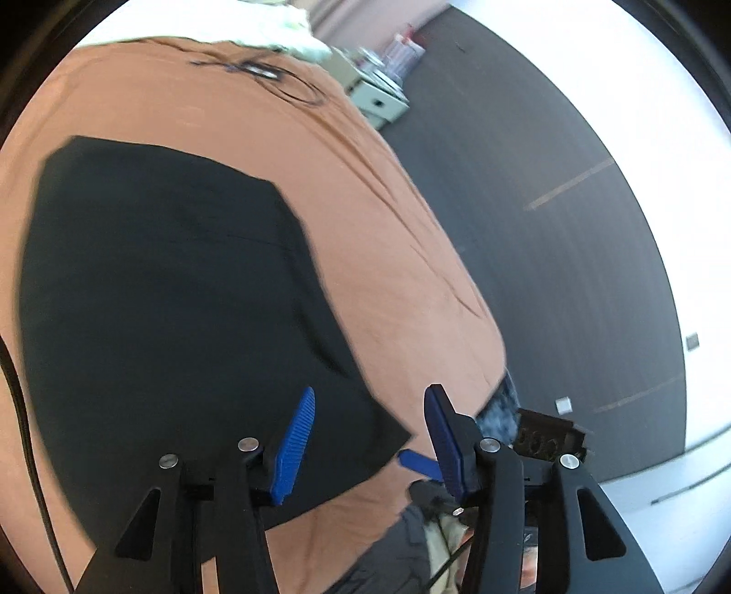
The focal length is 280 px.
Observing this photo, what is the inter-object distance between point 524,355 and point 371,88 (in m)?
1.540

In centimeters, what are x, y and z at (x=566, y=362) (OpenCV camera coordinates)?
(104.3, 25.0, 118.2)

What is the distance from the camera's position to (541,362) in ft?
4.154

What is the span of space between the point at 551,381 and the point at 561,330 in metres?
0.296

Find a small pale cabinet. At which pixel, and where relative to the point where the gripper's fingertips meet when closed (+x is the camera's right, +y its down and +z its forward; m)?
[379, 101], offset (0.067, -1.089, 0.964)

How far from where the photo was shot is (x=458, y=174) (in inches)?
48.48

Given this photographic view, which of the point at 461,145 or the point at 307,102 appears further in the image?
the point at 461,145

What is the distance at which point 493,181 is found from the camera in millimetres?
1150

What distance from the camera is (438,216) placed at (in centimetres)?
136.8

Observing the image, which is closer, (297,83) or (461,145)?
(297,83)

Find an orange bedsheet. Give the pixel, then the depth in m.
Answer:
[389, 256], 0.439 m

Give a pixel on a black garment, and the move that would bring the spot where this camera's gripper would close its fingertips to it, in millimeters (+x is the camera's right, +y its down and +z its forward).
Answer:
[174, 297], offset (-155, -48, 58)

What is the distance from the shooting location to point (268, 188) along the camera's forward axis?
0.300 m

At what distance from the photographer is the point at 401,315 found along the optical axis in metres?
0.398

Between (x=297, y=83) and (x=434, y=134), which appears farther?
(x=434, y=134)

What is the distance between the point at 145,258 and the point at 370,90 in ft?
4.298

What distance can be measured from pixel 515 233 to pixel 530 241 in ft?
0.277

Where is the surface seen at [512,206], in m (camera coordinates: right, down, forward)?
(0.697, -0.515, 1.142)

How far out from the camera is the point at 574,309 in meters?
1.099

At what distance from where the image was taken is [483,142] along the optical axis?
1104 millimetres
